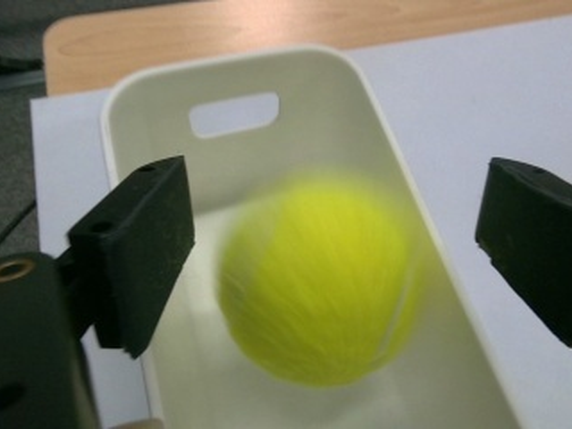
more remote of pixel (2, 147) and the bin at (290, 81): pixel (2, 147)
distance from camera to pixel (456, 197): 0.24 m
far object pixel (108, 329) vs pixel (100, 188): pixel (100, 188)
